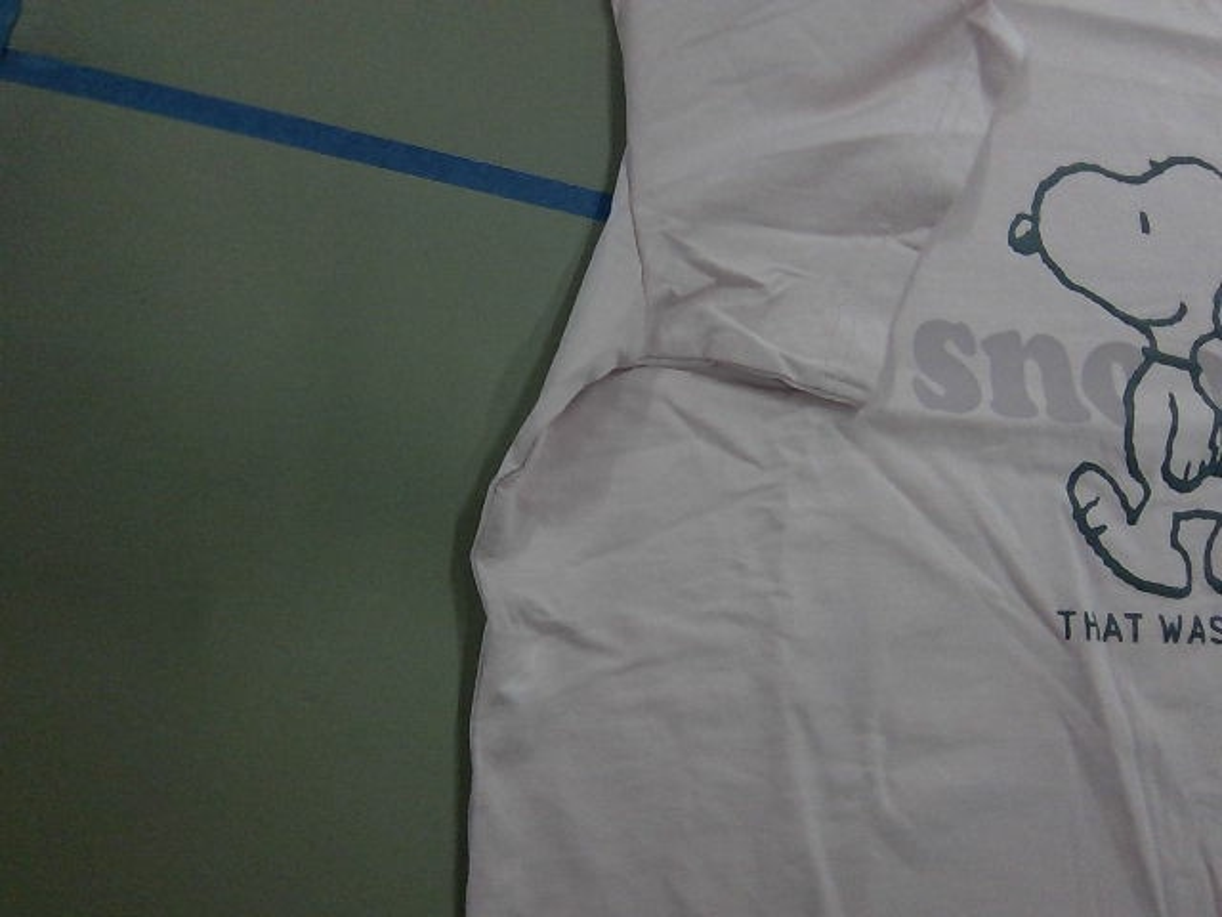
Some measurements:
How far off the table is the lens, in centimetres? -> roughly 27.3 cm
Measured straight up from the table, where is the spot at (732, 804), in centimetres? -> roughly 0.0 cm
